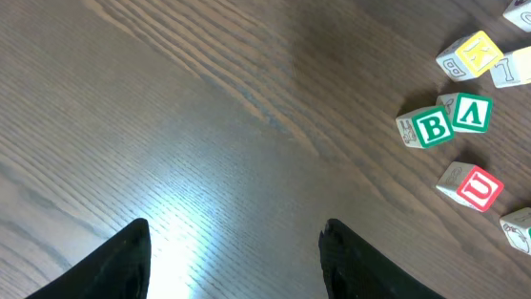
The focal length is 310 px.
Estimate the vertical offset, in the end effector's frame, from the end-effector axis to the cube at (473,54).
up by 1.2 centimetres
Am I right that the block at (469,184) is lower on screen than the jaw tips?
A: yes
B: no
B: no
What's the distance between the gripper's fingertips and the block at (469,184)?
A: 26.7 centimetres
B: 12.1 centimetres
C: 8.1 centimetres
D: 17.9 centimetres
A: 26.7 centimetres
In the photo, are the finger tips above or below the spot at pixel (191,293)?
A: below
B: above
B: above
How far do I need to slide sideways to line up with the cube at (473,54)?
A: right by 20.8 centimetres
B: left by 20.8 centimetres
A: right by 20.8 centimetres
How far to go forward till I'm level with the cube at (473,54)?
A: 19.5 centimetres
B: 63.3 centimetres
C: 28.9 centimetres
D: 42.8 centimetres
A: 19.5 centimetres
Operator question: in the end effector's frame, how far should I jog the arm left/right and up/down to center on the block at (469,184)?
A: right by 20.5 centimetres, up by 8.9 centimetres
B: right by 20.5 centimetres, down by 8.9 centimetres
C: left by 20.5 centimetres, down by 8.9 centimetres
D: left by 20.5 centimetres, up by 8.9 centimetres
B: right by 20.5 centimetres, down by 8.9 centimetres
